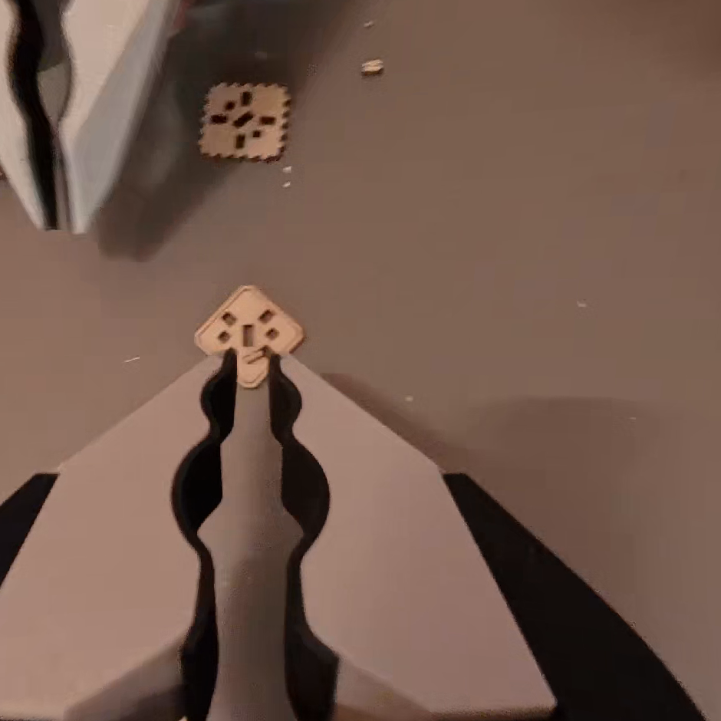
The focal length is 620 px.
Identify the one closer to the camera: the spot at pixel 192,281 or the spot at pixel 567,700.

The spot at pixel 567,700.

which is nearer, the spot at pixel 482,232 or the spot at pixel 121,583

The spot at pixel 121,583.

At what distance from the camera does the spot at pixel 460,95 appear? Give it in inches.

8.7 inches.

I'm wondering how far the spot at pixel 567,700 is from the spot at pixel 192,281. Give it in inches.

6.4 inches.

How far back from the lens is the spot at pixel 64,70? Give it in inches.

8.3 inches.

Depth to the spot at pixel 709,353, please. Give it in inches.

7.8 inches.

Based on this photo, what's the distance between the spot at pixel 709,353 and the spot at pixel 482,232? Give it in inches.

2.9 inches.

